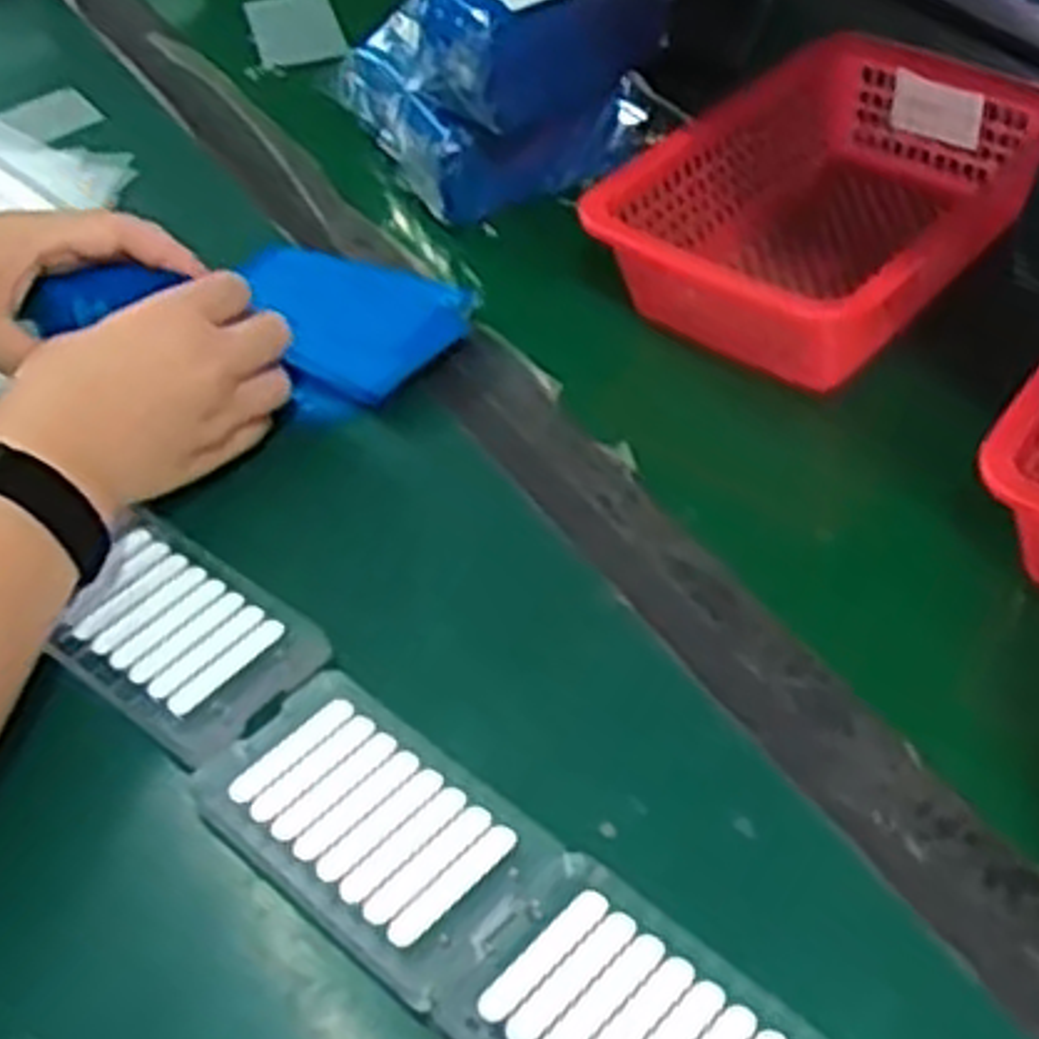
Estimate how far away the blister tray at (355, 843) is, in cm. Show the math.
Endpoints: (227, 751), (470, 960)
Actual size ≈ 10.8 cm
Size in the image = √((470 - 227)² + (960 - 751)²) = 321 px
Focal length ≈ 1470 px
Distance = focal length × actual size / size in the image = 1470 × 10.8 / 321 = 49.5 cm
